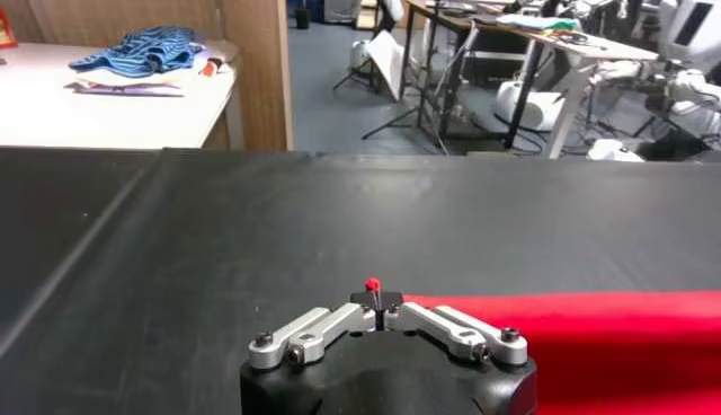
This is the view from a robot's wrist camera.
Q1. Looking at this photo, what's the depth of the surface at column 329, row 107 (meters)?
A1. 2.89 meters

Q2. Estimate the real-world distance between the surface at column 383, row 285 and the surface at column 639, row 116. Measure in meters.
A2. 3.75 meters

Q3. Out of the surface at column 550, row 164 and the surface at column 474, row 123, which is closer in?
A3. the surface at column 550, row 164

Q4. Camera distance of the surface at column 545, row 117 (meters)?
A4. 2.63 meters

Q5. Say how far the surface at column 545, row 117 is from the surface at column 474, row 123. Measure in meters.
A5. 0.49 meters

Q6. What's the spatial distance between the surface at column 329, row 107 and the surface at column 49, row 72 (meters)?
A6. 2.20 meters

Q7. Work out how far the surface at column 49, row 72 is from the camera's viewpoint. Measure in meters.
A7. 0.79 meters

